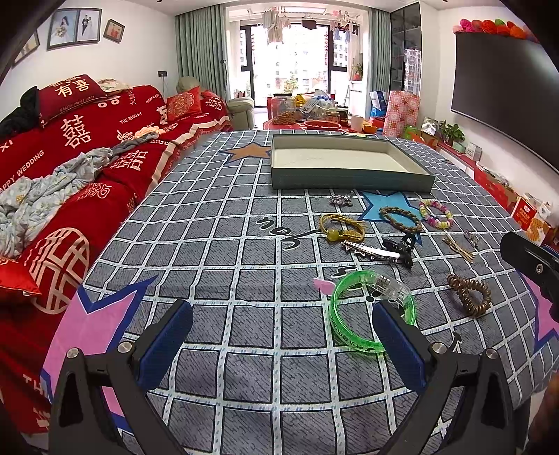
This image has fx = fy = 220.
Input: Verify: the surface at (263, 418) has smaller depth from the camera than the silver clip near (371, 249).
Output: Yep
Input: how far away is the grey-blue tray near (349, 180) from the camera in this shot
Answer in a sentence.
Output: The grey-blue tray near (349, 180) appears at a camera distance of 31.1 cm.
Input: From this vantage point, how far off is the cluttered low table near (307, 116)? Answer in a sentence.
Output: From the lens, the cluttered low table near (307, 116) is about 131.1 cm away.
Input: 7 cm: is the surface at (417, 293) farther than that from the camera?
Output: Yep
Input: I'd like the distance from the camera to the surface at (126, 112). Answer in a sentence.
Output: The camera sees the surface at (126, 112) at a depth of 123.7 cm.
Input: Length of the straight line joining the silver clip near (371, 249) and the cluttered low table near (307, 116)? Answer in a sentence.
Output: Taking depth into account, the silver clip near (371, 249) and the cluttered low table near (307, 116) are 139.8 cm apart.
Input: how far away is the surface at (463, 218) from the camera in this shot
Answer in a sentence.
Output: The surface at (463, 218) sits 26.5 cm from the camera.
